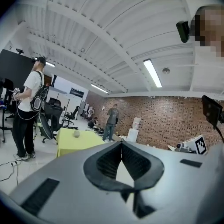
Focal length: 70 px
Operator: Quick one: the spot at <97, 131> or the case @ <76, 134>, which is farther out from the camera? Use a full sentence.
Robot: Of the case @ <76, 134> and the spot at <97, 131>, the one sitting further away is the spot at <97, 131>.
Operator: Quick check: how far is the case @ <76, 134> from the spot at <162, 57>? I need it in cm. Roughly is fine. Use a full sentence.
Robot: Taking depth into account, the case @ <76, 134> and the spot at <162, 57> are 246 cm apart.
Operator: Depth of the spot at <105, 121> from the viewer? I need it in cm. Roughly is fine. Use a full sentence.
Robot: In camera coordinates, the spot at <105, 121> has a depth of 457 cm.
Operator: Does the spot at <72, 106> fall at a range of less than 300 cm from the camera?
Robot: No
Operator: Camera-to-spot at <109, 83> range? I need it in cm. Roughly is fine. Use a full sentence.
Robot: The depth of the spot at <109, 83> is 360 cm.
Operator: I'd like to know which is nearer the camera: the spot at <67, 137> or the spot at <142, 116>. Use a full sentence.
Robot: From the camera's viewpoint, the closer of the spot at <67, 137> and the spot at <142, 116> is the spot at <67, 137>.
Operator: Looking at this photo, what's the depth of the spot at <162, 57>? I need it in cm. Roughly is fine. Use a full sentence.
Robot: The distance between the camera and the spot at <162, 57> comes out to 108 cm.
